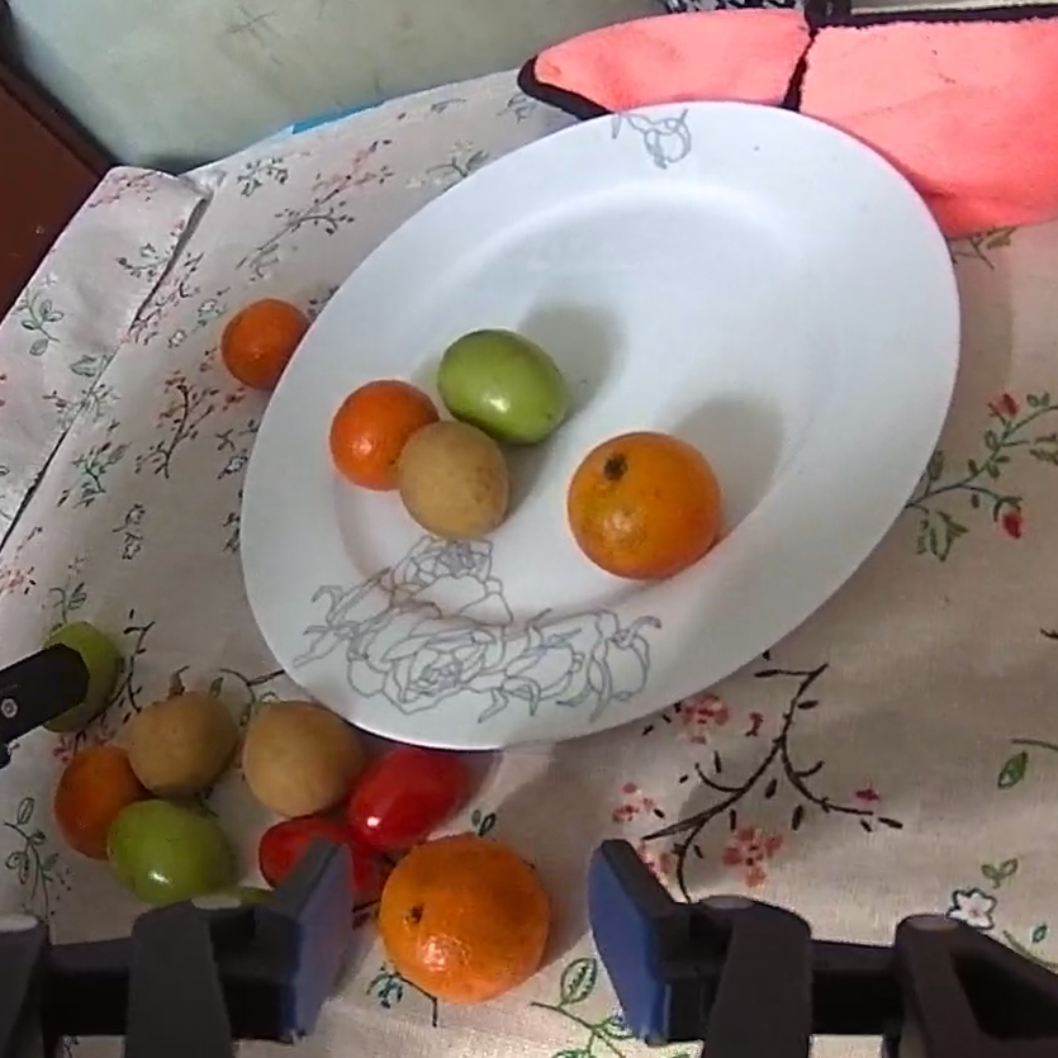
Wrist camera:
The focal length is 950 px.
Input: Which way should the gripper drift, right or left, to bump into the fluffy coral towel near (1006, 110)?
Output: right
Input: Excluding the object nearer the right edge of the view, which one remains, the brownish-yellow fruit near (302, 757) or the smooth green oval fruit near (499, 379)?
Output: the brownish-yellow fruit
Input: To move the smooth green oval fruit near (499, 379) onto the spot of the brownish-yellow fruit near (302, 757) by the shortest path, which way does it go in the image, right or left?
Output: left
